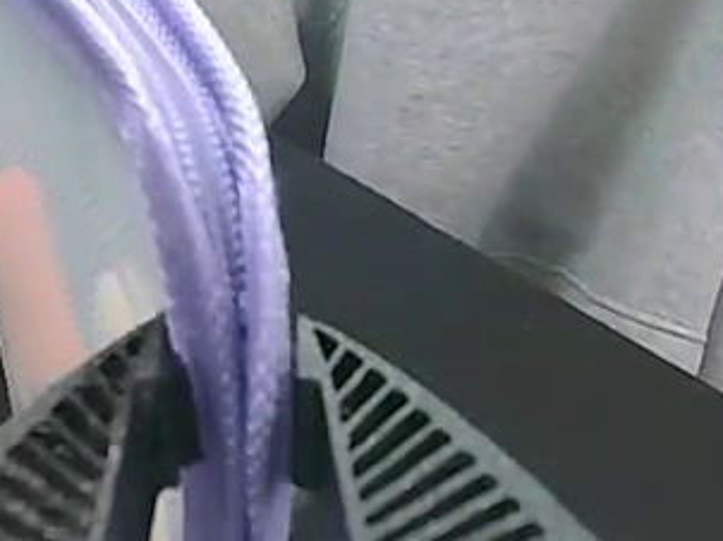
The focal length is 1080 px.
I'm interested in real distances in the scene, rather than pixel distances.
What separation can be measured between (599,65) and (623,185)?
63mm

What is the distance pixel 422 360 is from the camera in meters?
0.435

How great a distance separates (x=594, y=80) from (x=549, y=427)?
211mm

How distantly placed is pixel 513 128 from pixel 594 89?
0.152 feet

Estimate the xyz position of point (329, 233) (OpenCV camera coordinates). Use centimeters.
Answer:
(-1.5, -1.7, 48.8)

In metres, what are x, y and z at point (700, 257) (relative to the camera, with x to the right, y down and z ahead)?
(0.173, -0.007, 0.567)

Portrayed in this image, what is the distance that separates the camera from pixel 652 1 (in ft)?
1.781

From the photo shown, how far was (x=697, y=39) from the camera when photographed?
0.541 meters

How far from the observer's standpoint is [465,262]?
50.3 centimetres

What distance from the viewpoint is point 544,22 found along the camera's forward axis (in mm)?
557

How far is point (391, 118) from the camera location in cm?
59.0

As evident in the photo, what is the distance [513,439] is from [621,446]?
4.7 centimetres

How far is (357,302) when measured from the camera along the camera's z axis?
1.485 ft

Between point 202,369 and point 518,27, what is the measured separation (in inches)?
18.32

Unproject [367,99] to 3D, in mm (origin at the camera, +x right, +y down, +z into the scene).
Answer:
(3, -94, 593)

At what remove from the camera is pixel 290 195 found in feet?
1.654

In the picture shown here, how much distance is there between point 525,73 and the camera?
1.860ft
